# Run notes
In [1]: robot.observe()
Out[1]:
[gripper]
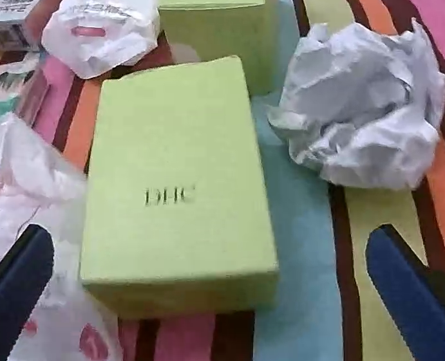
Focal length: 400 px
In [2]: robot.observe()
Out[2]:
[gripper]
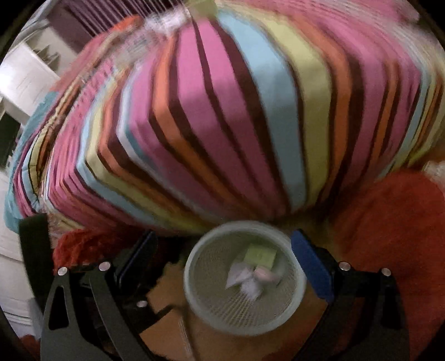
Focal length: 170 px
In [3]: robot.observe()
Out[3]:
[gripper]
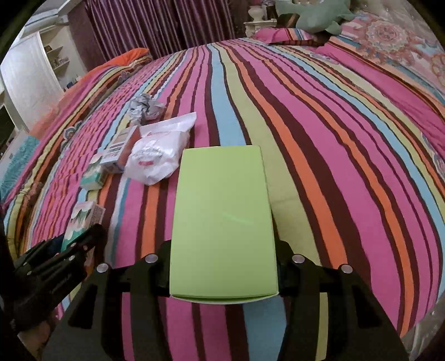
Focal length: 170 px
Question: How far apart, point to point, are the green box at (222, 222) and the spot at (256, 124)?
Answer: 0.181 meters

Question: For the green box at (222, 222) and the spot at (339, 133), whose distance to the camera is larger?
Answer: the spot at (339, 133)

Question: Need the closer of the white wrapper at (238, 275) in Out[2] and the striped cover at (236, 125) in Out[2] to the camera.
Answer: the striped cover

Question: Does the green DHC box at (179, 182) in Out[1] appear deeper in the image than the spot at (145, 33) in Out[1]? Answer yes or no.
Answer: no

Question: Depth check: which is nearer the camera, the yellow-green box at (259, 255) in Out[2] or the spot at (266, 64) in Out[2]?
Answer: the spot at (266, 64) in Out[2]

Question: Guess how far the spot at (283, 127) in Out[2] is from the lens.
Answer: 0.150 meters

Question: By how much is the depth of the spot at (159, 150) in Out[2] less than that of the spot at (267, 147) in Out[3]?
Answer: 0.034 meters

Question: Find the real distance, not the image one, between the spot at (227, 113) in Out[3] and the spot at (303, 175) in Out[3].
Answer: 0.159 meters

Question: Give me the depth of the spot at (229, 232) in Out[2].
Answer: 0.329 meters

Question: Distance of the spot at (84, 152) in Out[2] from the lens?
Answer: 0.173 meters

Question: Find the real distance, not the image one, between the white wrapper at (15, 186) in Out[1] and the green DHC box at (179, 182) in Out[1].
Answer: 0.064 meters

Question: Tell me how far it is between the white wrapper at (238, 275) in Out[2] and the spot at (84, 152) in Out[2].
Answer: 0.448 meters

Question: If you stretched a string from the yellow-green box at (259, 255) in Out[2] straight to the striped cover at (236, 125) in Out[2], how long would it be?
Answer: 0.396 meters

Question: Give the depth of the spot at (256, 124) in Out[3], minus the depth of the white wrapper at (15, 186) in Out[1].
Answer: 0.095 meters

